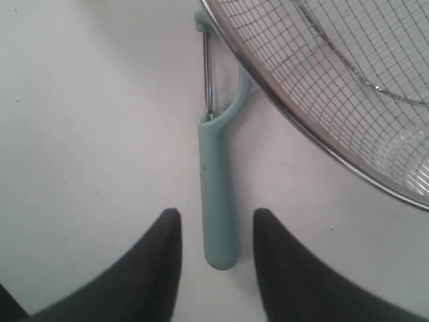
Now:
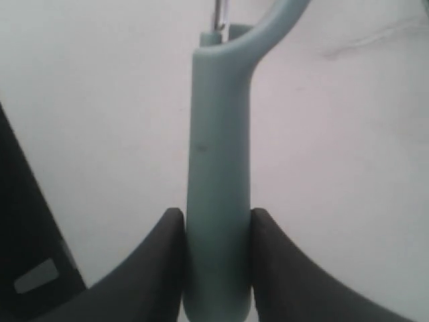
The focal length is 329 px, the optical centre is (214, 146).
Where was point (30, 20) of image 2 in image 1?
out of view
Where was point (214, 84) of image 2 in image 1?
moved
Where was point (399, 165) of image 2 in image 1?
[325, 205]
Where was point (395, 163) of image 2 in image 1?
[321, 203]
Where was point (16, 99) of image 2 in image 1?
out of view
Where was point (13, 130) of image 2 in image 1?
out of view
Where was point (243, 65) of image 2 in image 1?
moved
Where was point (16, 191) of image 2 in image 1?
out of view
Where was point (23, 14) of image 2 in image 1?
out of view
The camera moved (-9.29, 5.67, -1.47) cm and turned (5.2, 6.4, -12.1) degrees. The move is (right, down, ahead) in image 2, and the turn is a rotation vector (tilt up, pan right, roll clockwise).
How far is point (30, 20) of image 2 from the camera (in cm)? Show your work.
Match in image 1: out of view, so can't triangulate
Estimated depth ≈ 22.7 cm
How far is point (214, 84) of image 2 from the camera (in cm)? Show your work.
Match in image 1: it moved, so can't triangulate
Estimated depth ≈ 10.1 cm
